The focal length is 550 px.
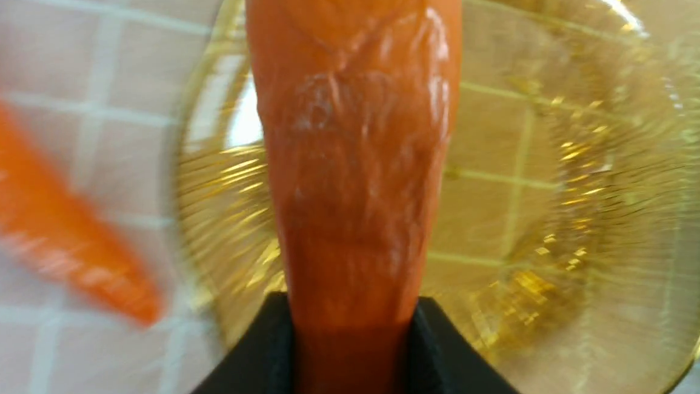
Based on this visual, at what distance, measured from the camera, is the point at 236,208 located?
236 millimetres

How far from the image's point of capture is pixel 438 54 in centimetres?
8.5

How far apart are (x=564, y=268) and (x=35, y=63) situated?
10.04 inches

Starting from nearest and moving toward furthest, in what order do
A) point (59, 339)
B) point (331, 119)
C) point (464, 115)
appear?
point (331, 119) → point (59, 339) → point (464, 115)

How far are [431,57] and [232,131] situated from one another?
0.164 m

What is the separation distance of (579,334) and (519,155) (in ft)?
0.298

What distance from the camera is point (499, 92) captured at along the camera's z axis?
269 millimetres

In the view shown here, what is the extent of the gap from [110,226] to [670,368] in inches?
9.85

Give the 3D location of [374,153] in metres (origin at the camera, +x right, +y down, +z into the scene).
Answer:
(0.004, -0.007, 0.084)

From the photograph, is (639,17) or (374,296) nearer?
(374,296)

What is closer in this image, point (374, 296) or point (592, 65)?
point (374, 296)

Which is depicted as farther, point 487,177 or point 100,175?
point 487,177

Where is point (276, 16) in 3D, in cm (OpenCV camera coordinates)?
(-1.2, -2.8, 8.5)

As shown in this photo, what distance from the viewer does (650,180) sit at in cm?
27.7

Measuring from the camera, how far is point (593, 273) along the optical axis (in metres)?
0.276

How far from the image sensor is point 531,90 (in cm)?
27.3

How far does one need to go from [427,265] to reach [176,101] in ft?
0.438

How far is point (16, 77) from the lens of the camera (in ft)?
0.698

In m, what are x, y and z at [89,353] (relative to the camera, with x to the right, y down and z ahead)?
(-0.105, 0.063, 0.218)

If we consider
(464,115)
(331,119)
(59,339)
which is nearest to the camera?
(331,119)

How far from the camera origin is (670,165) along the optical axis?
0.275 meters

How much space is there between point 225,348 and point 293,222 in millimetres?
163

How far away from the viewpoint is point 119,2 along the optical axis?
8.80 inches
